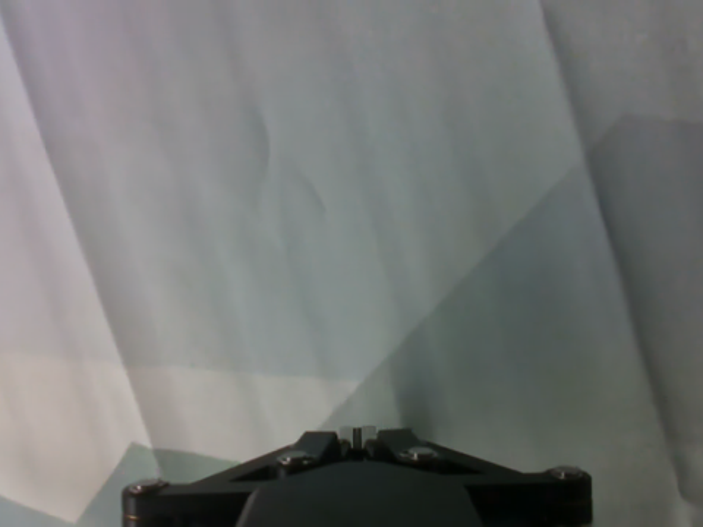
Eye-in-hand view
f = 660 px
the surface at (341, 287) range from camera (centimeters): 27.7
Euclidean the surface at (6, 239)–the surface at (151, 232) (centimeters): 7.4
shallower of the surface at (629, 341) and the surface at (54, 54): surface at (629, 341)
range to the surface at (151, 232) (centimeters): 29.4
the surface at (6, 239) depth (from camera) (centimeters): 31.2
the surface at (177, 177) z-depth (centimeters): 28.7
